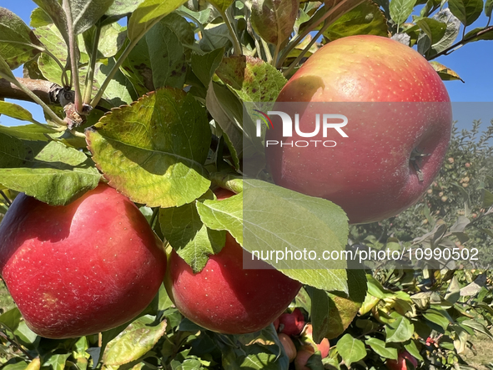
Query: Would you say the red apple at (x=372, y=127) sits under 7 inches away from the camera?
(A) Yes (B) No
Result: B
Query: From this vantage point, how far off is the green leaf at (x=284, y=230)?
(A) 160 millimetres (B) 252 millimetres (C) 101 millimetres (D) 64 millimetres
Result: B
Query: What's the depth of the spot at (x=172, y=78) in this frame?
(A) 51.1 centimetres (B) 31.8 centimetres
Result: B
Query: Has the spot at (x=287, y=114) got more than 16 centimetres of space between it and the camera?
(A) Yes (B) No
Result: A
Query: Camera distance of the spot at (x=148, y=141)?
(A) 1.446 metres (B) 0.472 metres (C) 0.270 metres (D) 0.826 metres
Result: C
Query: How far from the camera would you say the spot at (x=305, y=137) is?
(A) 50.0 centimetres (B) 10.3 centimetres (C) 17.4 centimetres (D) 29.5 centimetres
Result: D
